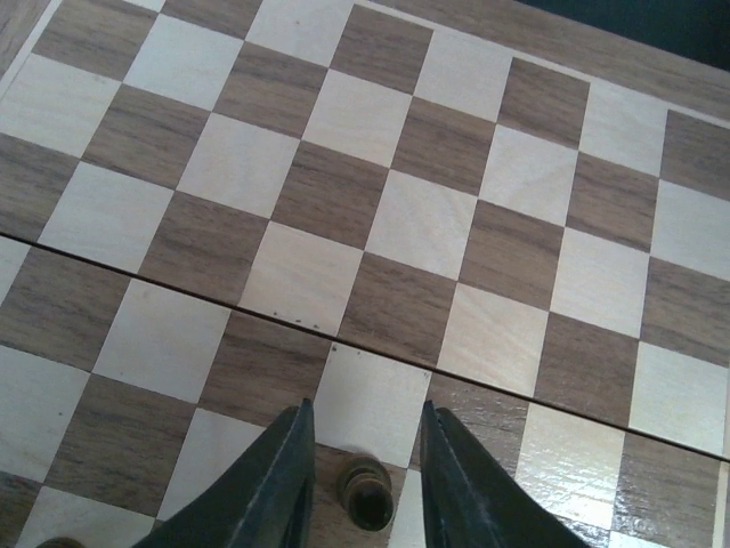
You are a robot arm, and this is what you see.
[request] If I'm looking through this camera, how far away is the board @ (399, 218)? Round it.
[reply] Depth: 14 centimeters.
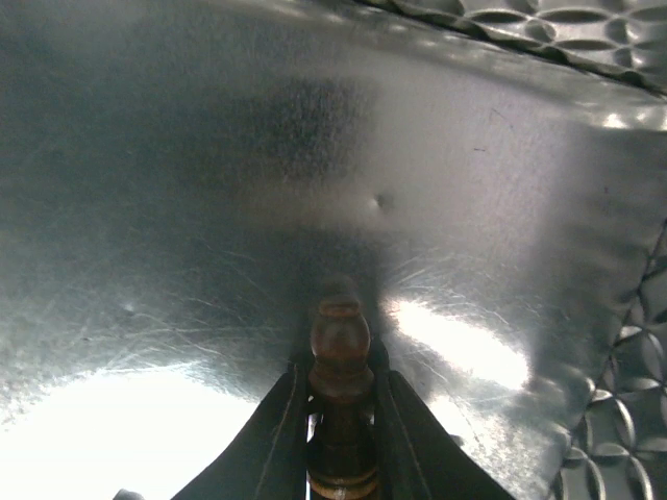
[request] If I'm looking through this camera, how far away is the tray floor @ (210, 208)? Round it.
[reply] Depth: 9 centimeters.
